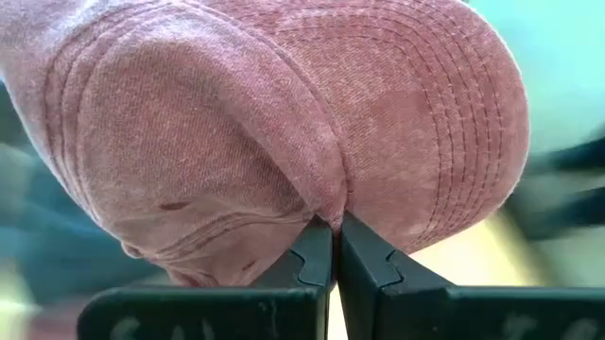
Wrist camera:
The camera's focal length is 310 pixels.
Which object, the spot at (323,280) or the spot at (77,21), has more distance to the camera?
(A) the spot at (77,21)
(B) the spot at (323,280)
Answer: A
So which is further, the spot at (468,204) or the spot at (98,143)?
(A) the spot at (98,143)
(B) the spot at (468,204)
Answer: B
Say how far the spot at (468,204) is from the spot at (277,237).
(A) 8cm
(B) 6cm
Answer: A
Compute the depth of the spot at (277,237) in camera coordinates.
(A) 12cm
(B) 23cm
Answer: A
I want to know how far the spot at (302,326) is from the camera.
(A) 1cm
(B) 2cm
(C) 4cm
(D) 7cm
Answer: C
